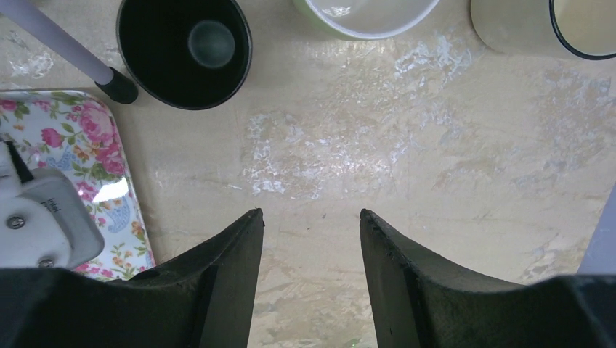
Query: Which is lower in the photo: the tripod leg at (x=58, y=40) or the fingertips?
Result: the fingertips
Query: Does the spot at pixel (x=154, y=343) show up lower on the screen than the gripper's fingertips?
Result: yes
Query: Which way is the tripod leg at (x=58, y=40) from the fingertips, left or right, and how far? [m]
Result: 0.141 metres to the left
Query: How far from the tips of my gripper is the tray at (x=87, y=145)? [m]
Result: 0.213 metres
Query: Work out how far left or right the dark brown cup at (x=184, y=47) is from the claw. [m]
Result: 0.091 metres to the left
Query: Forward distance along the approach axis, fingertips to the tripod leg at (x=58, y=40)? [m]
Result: 0.094 metres
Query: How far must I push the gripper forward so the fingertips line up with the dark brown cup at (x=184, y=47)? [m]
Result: 0.141 metres
